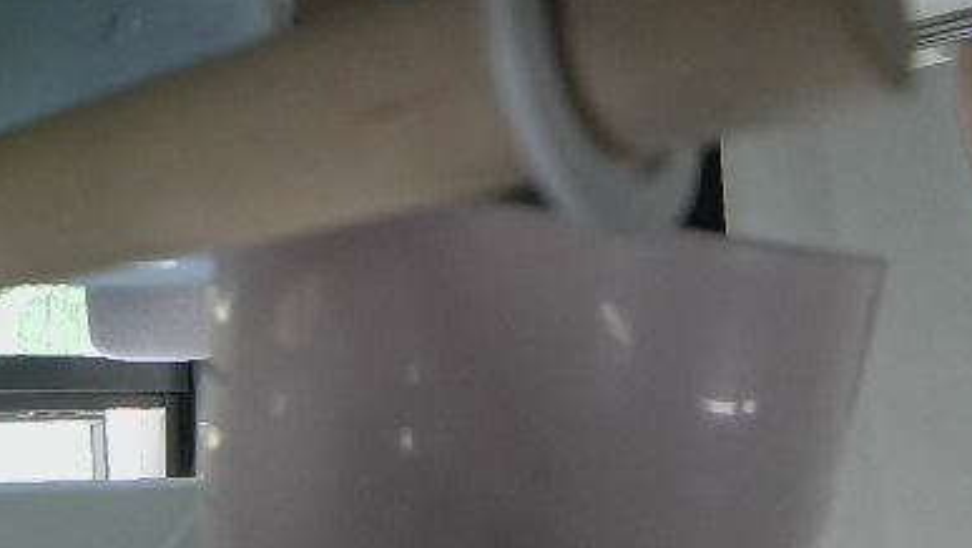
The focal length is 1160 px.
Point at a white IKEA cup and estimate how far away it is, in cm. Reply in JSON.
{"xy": [523, 448], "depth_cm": 9.9}
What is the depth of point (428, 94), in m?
0.063
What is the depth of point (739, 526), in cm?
10.3
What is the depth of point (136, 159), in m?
0.078
